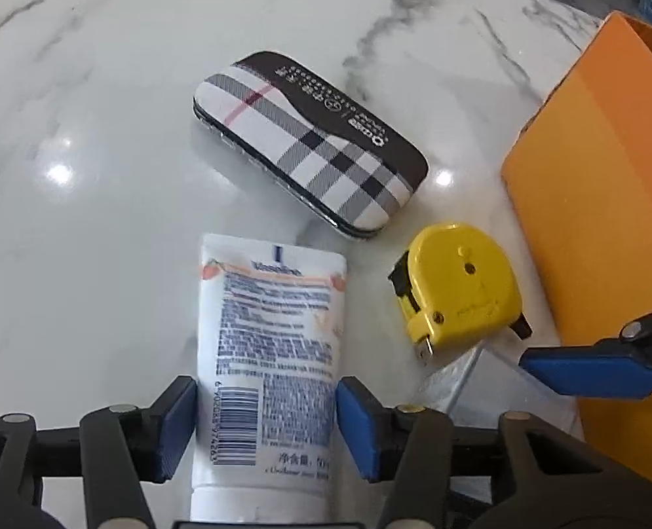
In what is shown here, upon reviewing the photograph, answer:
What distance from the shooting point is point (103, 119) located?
0.680 feet

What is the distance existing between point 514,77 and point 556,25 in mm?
153

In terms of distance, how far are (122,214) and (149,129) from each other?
4.9 cm

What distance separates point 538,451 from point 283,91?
181 mm

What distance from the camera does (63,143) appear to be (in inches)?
7.72

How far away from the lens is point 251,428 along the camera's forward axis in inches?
5.58

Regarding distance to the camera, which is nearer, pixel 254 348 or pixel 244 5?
pixel 254 348

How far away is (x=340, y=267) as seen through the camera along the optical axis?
0.584 feet

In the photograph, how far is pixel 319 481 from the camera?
13.9 cm

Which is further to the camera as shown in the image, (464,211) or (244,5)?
(244,5)

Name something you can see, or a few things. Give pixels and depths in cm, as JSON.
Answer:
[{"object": "plaid case", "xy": [312, 143], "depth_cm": 20.2}, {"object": "white hand-cream tube", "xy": [269, 334], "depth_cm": 16.0}, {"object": "open orange box", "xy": [627, 228], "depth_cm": 17.3}, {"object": "yellow tape measure", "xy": [459, 287], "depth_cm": 19.0}]

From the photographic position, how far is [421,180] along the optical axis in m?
0.217

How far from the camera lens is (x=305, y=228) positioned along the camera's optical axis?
0.207m

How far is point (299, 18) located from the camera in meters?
0.281

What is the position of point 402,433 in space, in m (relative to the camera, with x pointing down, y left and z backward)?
(0.039, -0.018, -0.108)

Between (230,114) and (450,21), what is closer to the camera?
(230,114)

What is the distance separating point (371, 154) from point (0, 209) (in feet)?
0.532

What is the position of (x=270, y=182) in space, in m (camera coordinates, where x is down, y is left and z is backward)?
(-0.036, 0.024, -0.213)
